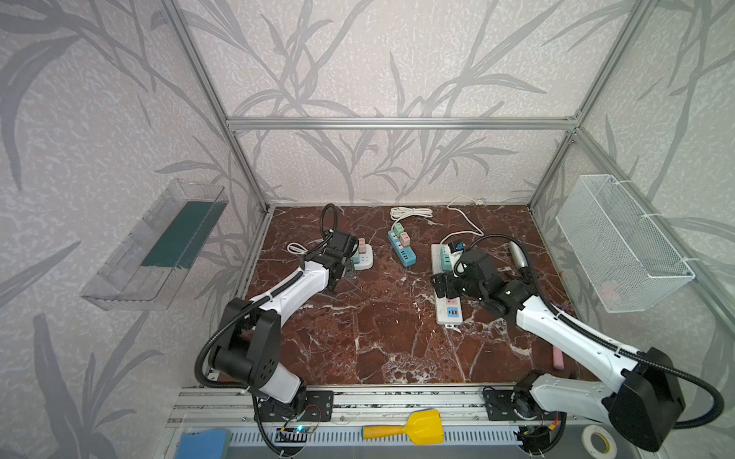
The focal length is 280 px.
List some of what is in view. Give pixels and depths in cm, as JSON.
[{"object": "green plug adapter", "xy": [399, 229], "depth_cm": 107.0}, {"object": "pink plug adapter", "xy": [405, 238], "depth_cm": 103.8}, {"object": "blue power strip", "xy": [405, 255], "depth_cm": 104.8}, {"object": "yellow toy shovel", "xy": [423, 426], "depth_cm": 71.6}]
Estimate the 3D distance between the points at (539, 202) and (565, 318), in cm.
86.5
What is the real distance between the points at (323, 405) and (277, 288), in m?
0.424
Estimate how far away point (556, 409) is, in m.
0.603
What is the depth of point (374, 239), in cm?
113.2
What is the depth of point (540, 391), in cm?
62.2
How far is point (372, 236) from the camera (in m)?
1.142
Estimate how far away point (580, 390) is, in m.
0.538
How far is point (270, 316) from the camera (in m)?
0.454
